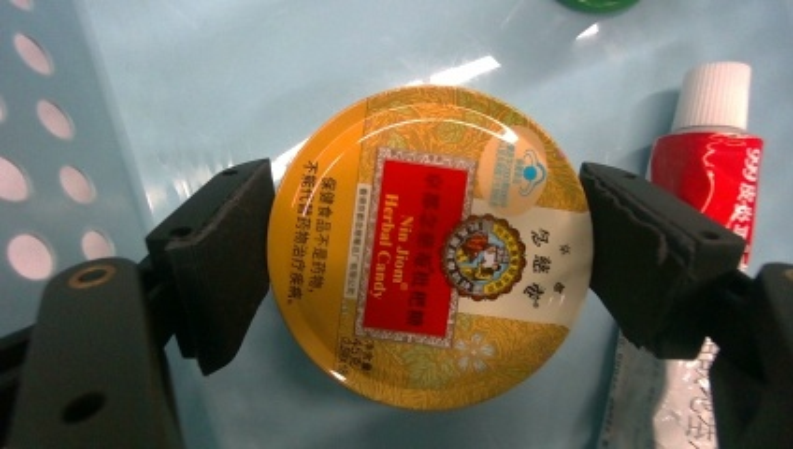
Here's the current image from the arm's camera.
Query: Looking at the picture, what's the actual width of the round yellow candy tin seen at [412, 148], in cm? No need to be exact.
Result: about 6 cm
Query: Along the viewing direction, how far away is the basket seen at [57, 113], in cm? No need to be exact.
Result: about 9 cm
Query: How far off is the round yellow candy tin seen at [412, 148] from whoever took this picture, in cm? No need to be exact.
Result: about 8 cm
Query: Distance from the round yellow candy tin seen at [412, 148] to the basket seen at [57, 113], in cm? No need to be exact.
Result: about 8 cm
